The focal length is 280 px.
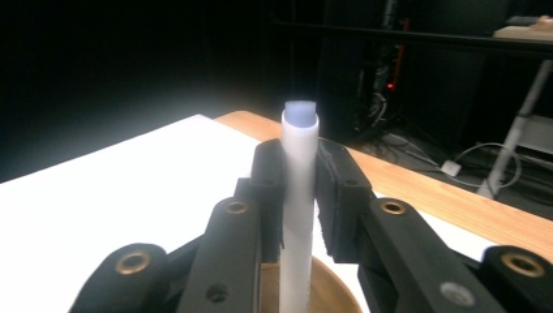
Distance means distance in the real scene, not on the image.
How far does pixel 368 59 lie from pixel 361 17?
1.104 ft

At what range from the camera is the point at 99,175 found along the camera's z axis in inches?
14.24

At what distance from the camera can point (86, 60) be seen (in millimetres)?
934

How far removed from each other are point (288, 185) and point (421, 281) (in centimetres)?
5.6

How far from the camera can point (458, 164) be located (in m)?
1.468

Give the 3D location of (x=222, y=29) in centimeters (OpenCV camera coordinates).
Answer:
(-23.8, -56.3, 125.4)

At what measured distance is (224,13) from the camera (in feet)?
4.023

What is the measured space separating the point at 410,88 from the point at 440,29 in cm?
36.0

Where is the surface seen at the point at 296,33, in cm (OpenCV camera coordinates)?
(8.4, -50.1, 115.2)

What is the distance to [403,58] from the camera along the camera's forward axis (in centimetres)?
167.9

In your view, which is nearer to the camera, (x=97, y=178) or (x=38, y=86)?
(x=97, y=178)

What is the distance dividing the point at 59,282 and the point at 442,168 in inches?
65.53

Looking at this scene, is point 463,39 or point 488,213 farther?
point 463,39

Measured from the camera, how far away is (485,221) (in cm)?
29.5

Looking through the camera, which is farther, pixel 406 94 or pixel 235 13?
pixel 406 94

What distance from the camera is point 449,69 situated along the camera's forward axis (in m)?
1.373

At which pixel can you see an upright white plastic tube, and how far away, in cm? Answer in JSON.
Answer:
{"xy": [299, 196], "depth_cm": 10.0}

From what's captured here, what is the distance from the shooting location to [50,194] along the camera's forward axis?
32.9 centimetres
